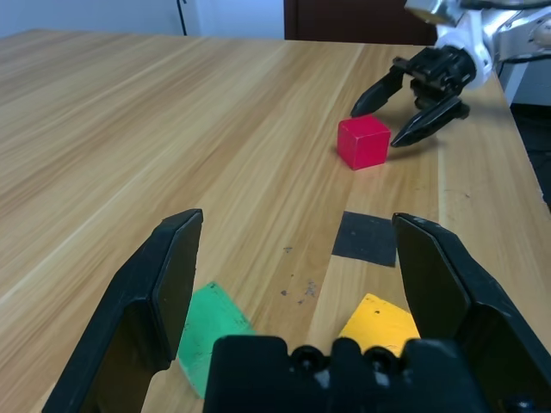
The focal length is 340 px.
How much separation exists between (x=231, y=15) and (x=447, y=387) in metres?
2.53

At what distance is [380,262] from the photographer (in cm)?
26.3

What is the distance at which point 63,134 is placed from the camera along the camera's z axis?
1.533ft

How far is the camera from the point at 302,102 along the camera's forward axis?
50.3 cm

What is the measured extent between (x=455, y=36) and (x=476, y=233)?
8.73 inches

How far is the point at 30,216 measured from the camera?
33.0 cm

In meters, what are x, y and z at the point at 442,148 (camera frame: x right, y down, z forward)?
(0.194, -0.070, 0.381)

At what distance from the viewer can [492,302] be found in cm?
7.3

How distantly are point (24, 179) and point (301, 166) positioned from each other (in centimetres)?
31.6

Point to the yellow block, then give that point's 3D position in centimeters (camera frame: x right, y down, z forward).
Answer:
(379, 322), at (5.8, 6.2, 18.3)

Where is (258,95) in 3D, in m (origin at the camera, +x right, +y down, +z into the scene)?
(-0.023, -0.182, 0.534)

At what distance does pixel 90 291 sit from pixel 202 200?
12.7 centimetres

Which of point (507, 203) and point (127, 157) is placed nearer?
point (507, 203)

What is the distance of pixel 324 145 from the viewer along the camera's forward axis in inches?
15.90

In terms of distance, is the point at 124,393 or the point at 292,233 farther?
the point at 292,233

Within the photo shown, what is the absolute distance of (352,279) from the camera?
0.828ft

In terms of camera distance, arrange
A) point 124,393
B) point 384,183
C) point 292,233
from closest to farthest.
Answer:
1. point 124,393
2. point 292,233
3. point 384,183

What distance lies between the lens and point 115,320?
0.07 meters
